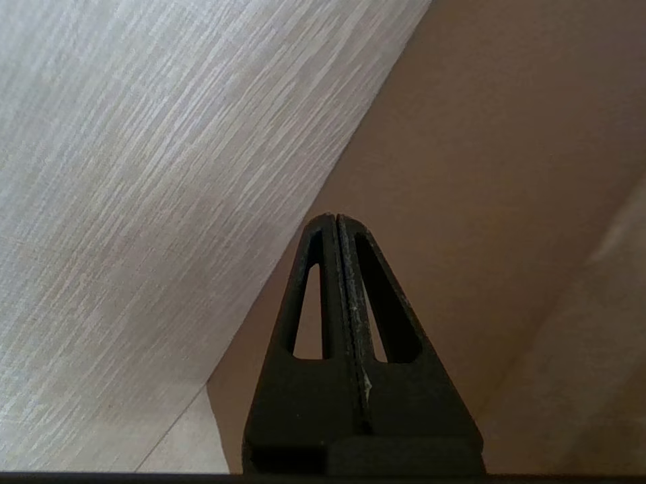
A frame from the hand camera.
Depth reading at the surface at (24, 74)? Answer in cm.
The surface at (24, 74) sits about 12.9 centimeters away.
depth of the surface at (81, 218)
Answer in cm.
About 16.9 centimeters.
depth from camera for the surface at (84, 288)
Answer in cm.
It's about 19.1 centimeters away.
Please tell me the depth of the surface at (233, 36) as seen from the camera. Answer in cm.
Roughly 14.7 centimeters from the viewpoint.
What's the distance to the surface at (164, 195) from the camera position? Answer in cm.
The depth is 17.8 centimeters.
